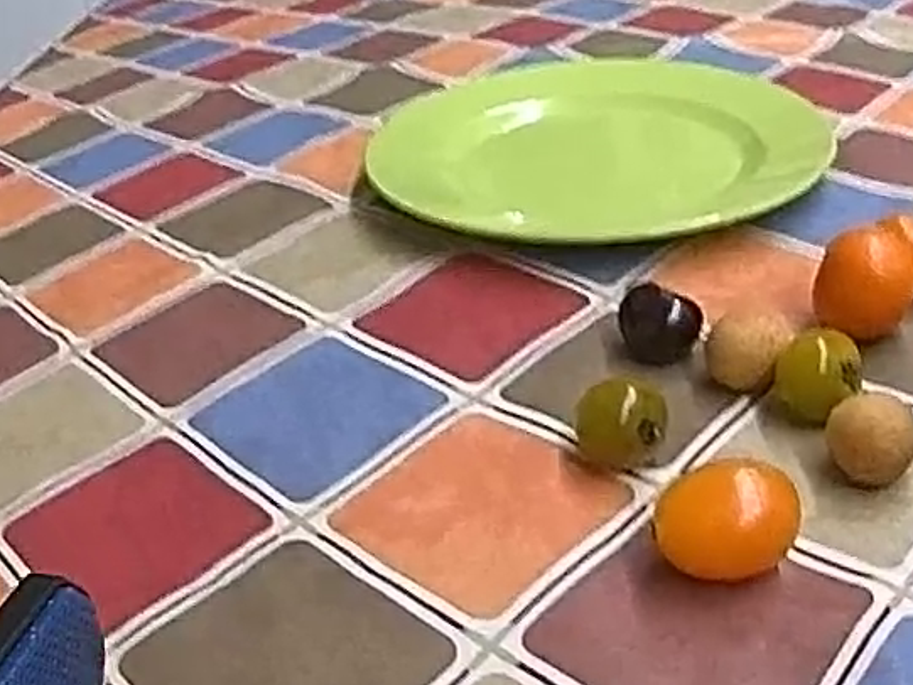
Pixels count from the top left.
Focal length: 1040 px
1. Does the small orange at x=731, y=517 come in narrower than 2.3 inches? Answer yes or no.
Yes
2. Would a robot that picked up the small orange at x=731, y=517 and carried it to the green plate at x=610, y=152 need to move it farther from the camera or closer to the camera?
Farther
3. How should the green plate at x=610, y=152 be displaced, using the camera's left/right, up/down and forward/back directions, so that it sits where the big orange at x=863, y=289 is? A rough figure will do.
3 inches to the right; 3 inches down; 7 inches back
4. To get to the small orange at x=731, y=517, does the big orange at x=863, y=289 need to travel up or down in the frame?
Down
